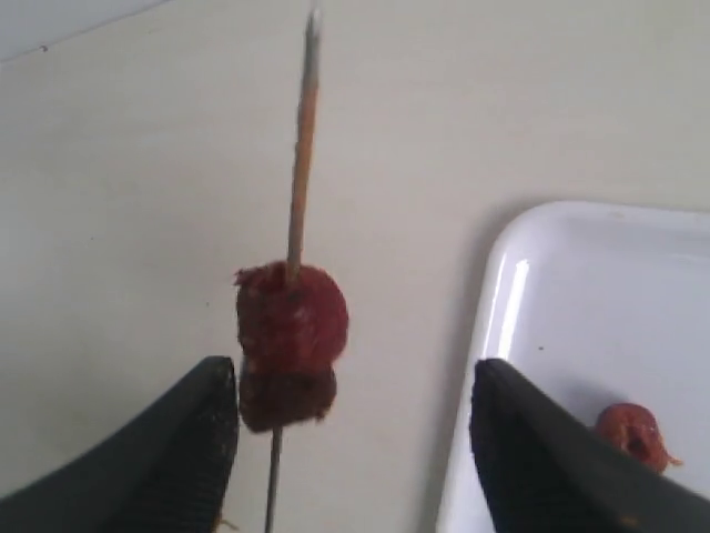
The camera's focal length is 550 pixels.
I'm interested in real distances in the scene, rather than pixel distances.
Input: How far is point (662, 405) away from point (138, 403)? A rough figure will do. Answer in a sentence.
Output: Measured point to point, point (662, 405) and point (138, 403) are 0.36 metres apart.
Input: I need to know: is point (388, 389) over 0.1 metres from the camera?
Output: Yes
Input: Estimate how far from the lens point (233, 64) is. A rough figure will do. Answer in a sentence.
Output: Relative to the camera, point (233, 64) sits at a depth of 0.40 metres.
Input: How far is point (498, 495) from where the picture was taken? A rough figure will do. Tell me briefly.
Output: The z-distance from the camera to point (498, 495) is 0.10 metres.
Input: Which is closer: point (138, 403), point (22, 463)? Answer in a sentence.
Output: In the depth comparison of point (138, 403) and point (22, 463), the closer one is point (138, 403).
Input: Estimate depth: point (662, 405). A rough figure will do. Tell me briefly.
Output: In camera coordinates, point (662, 405) has a depth of 0.21 metres.
